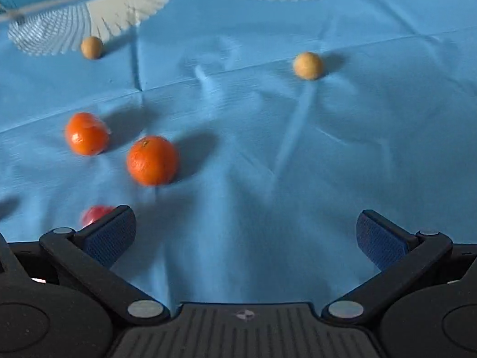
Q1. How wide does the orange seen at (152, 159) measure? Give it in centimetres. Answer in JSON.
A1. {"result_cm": 4}

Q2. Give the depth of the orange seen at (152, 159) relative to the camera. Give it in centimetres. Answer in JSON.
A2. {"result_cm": 23}

